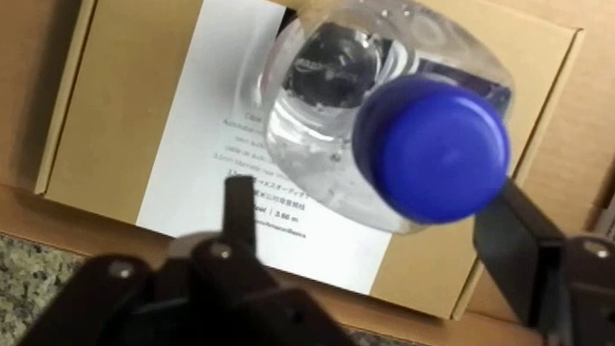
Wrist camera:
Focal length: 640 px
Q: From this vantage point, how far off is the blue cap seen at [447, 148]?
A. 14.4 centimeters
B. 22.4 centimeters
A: A
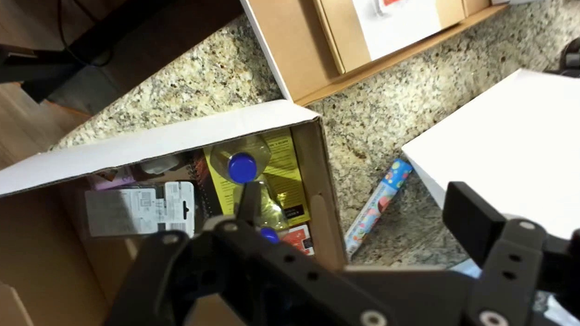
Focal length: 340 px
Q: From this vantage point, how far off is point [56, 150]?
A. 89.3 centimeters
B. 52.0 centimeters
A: B
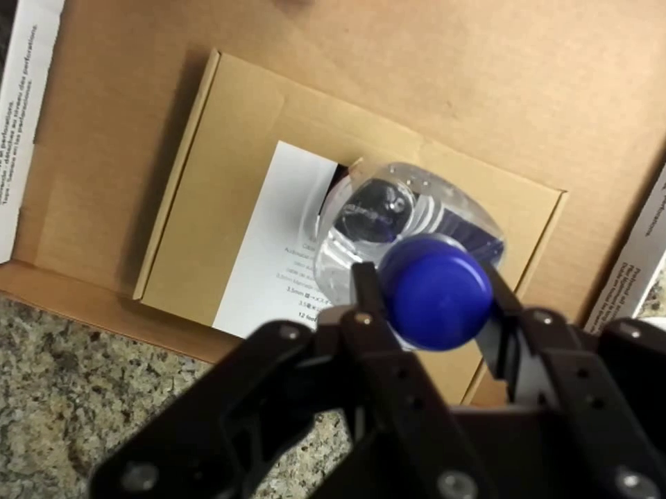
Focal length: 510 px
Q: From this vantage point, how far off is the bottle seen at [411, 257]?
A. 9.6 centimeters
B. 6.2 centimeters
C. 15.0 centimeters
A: C
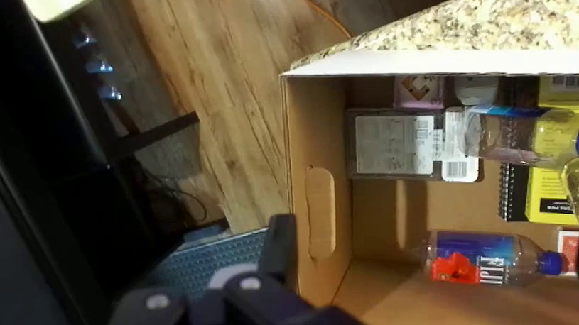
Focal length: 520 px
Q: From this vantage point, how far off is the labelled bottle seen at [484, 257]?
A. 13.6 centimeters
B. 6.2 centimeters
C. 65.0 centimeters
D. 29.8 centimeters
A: C
